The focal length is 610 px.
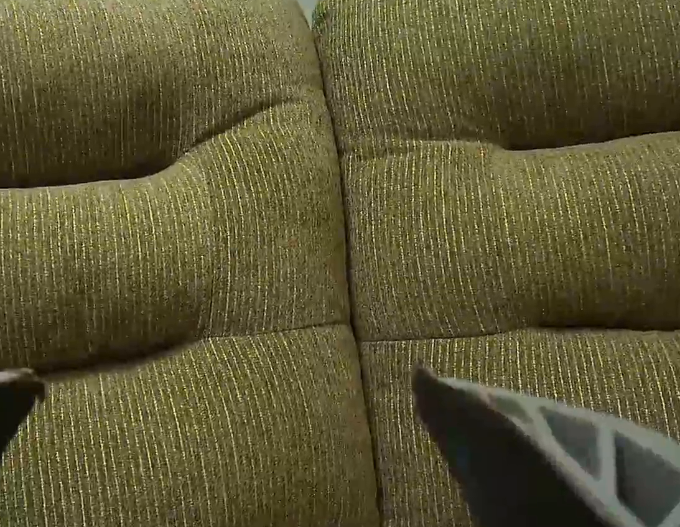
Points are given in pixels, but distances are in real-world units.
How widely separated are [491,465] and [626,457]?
0.020 m

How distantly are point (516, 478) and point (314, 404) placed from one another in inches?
20.90

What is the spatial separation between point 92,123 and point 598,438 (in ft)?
2.025

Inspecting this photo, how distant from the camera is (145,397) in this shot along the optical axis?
0.549 metres

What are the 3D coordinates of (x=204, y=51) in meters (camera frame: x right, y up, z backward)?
(-0.147, 0.241, -0.660)

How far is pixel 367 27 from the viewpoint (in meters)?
0.722

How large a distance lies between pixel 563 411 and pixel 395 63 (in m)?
0.659

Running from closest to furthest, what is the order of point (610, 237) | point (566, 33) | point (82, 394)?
point (82, 394)
point (610, 237)
point (566, 33)

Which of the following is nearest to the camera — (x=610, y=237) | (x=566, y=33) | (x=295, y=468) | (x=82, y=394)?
(x=82, y=394)

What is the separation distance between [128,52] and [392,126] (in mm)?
309

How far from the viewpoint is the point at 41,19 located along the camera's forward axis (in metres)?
0.577

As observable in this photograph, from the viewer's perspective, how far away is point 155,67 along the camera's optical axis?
0.630 metres

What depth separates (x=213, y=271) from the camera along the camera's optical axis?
23.23 inches

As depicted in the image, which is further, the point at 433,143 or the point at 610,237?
the point at 433,143

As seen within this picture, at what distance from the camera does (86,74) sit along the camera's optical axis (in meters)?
0.590

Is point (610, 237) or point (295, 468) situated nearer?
point (295, 468)

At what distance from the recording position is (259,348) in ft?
1.960

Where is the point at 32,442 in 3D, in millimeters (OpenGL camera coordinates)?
(-261, -159, -488)

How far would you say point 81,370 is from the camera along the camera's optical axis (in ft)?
1.818

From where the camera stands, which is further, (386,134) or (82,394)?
(386,134)

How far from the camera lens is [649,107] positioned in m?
0.666

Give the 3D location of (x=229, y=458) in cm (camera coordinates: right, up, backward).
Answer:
(-9.7, -17.9, -55.1)

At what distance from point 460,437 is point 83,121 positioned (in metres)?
0.595
